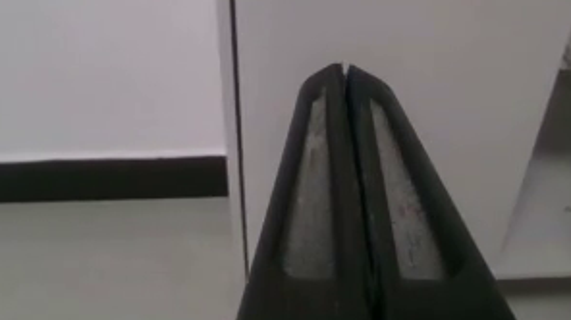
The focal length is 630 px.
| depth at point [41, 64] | 67.8 cm. |
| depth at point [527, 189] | 65.9 cm. |
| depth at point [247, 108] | 42.2 cm. |
